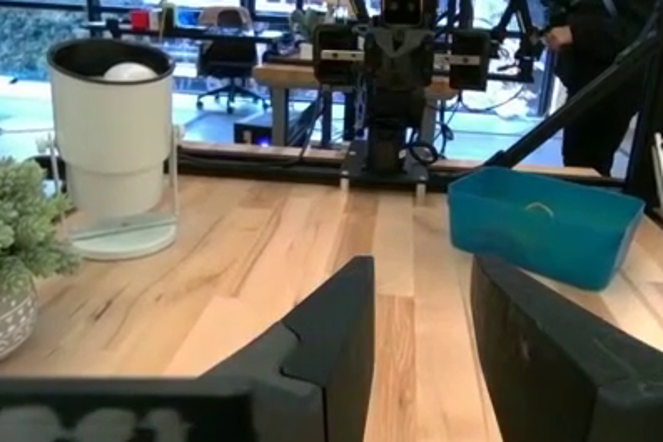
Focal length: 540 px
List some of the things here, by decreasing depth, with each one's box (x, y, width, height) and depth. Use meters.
- red mug: [130, 10, 20, 20], 4.073 m
- black office chair: [197, 7, 72, 106], 4.047 m
- teal plastic bin: [449, 168, 194, 122], 0.515 m
- white ball: [104, 62, 53, 20], 0.507 m
- table lamp: [40, 38, 142, 222], 0.496 m

